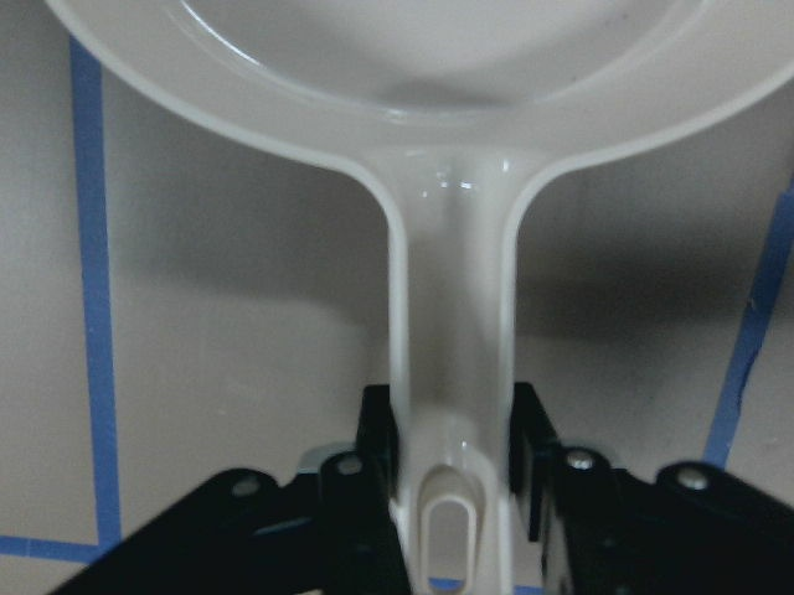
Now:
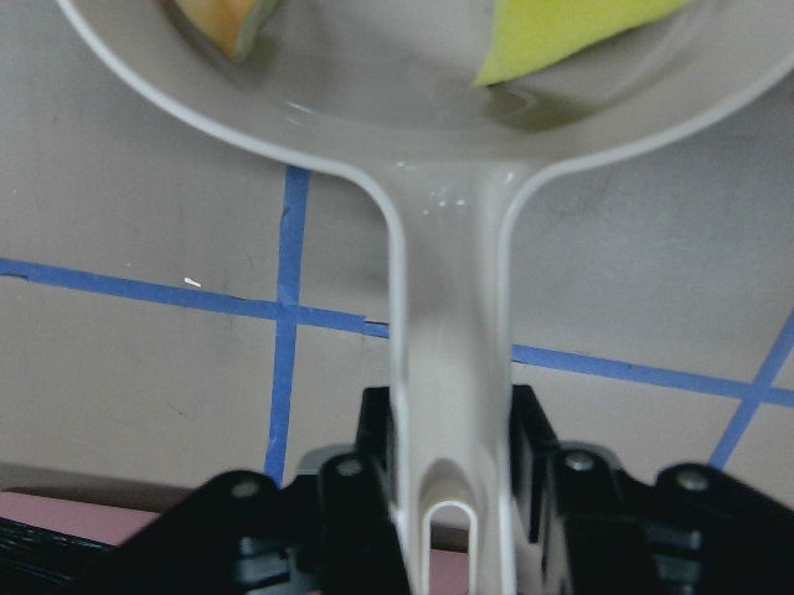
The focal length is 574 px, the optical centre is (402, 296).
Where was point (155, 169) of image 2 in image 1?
hidden
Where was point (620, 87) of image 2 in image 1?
out of view
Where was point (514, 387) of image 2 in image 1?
on the gripper
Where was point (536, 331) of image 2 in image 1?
out of view
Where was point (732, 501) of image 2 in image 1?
on the gripper
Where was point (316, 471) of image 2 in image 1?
on the gripper
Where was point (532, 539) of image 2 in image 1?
on the gripper
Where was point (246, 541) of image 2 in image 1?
on the gripper
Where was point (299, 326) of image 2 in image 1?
out of view
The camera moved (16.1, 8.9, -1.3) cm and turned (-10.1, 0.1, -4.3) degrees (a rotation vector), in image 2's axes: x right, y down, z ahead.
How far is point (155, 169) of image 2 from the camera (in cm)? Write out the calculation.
Match in image 1: hidden, so can't triangulate
Depth ≈ 24.4 cm
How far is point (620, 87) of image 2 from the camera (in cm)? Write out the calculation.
Match in image 1: out of view, so can't triangulate
Depth ≈ 17.7 cm
